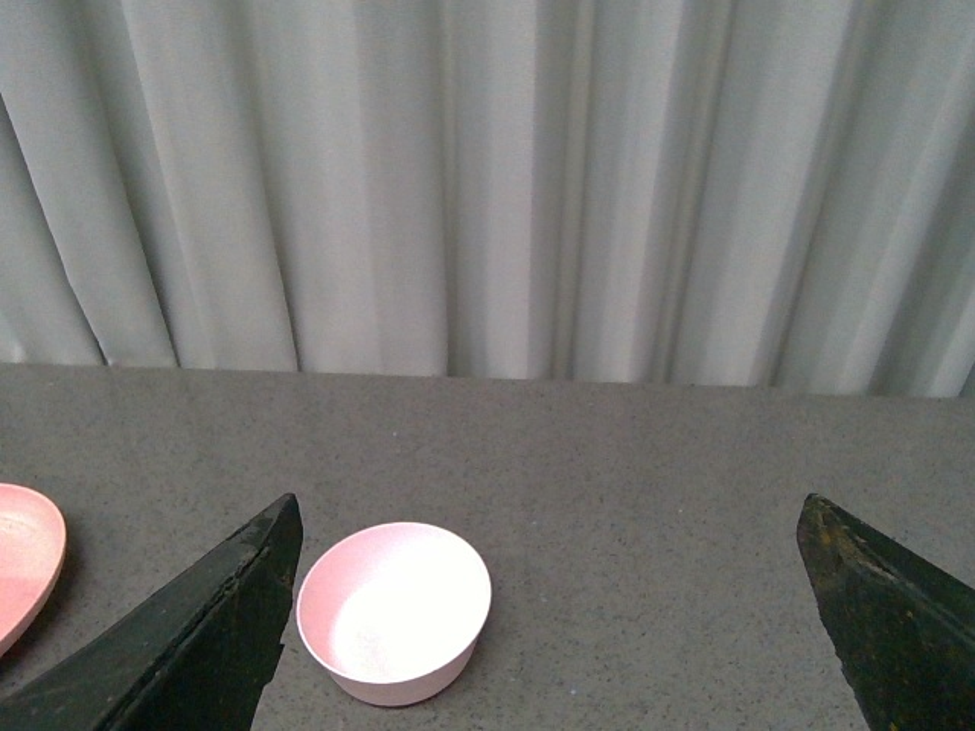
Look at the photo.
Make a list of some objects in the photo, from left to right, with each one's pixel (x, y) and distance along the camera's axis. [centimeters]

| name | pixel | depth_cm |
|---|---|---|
| pink plate | [32, 529] | 46.7 |
| pink plate | [395, 612] | 42.4 |
| grey curtain | [744, 192] | 60.4 |

